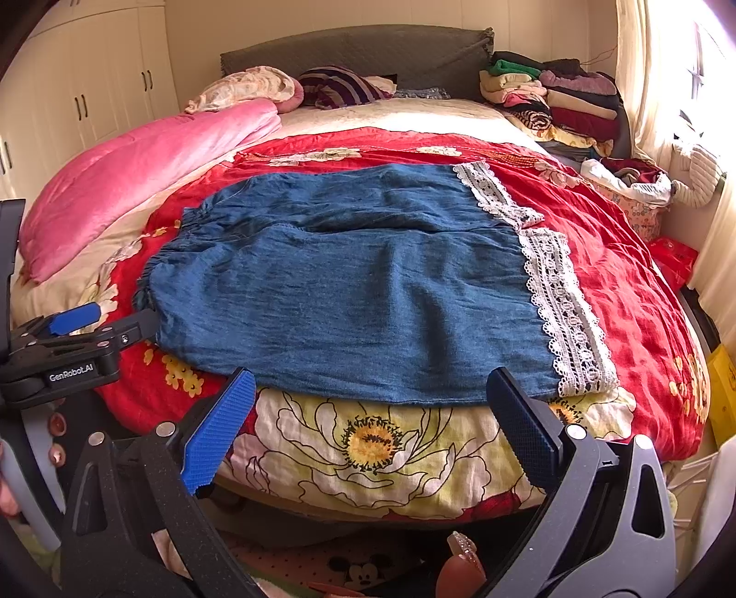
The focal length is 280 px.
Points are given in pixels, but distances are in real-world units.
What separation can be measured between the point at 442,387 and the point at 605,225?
400 millimetres

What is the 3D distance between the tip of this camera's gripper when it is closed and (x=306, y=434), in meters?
0.092

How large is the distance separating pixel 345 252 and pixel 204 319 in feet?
0.501

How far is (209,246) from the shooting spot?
0.959 ft

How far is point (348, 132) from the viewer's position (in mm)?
675

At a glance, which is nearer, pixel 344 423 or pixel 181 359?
pixel 344 423

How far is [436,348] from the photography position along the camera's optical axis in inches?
8.09

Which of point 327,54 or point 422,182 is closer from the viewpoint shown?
point 422,182

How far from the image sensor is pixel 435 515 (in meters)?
0.153

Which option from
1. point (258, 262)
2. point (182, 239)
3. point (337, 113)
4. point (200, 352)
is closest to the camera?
point (200, 352)

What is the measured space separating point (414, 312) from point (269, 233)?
0.177m

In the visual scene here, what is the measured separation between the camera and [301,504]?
0.174 m

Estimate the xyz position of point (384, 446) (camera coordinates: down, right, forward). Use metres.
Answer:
(0.104, 0.012, 0.173)

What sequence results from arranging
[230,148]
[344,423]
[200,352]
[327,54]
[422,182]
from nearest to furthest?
[344,423] < [200,352] < [422,182] < [230,148] < [327,54]

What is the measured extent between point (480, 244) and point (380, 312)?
132mm

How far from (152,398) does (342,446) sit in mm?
187

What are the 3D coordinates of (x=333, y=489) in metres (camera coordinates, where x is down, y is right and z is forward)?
(0.137, -0.024, 0.163)

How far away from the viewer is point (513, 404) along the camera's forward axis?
3.28 inches

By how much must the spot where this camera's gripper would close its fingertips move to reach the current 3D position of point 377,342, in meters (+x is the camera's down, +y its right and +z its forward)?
(0.000, 0.007, 0.083)

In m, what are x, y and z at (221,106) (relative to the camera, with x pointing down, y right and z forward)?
(-0.809, -0.628, 0.902)

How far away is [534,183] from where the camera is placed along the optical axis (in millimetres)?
384

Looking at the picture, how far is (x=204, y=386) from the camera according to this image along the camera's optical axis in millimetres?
203

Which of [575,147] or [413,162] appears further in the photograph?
[575,147]

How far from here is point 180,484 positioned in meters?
0.045

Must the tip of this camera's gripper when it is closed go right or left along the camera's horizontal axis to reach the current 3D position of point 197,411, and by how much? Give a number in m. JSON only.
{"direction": "left", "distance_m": 0.058}

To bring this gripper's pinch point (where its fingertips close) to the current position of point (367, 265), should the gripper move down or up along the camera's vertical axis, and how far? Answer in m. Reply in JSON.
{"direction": "up", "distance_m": 0.064}

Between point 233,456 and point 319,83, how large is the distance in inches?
69.89
